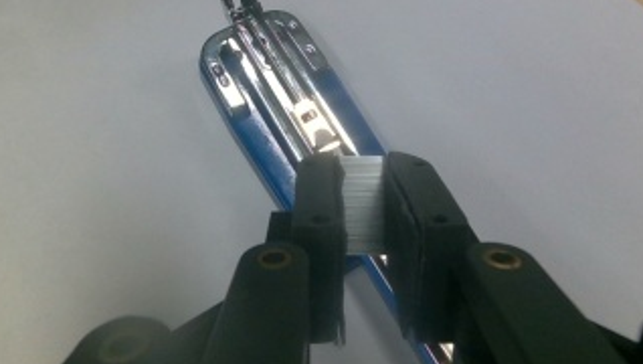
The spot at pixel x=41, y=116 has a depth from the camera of 21.9 cm.
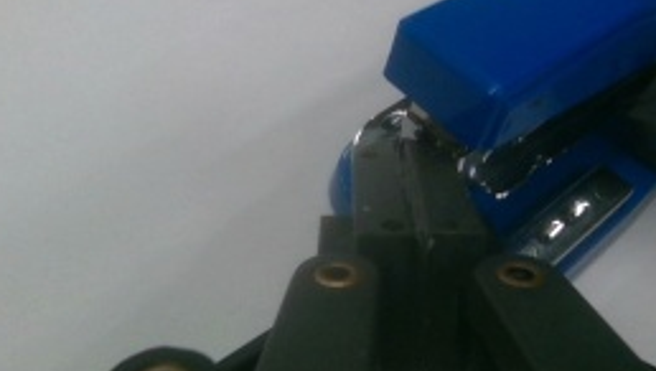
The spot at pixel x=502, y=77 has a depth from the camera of 8.2 cm.
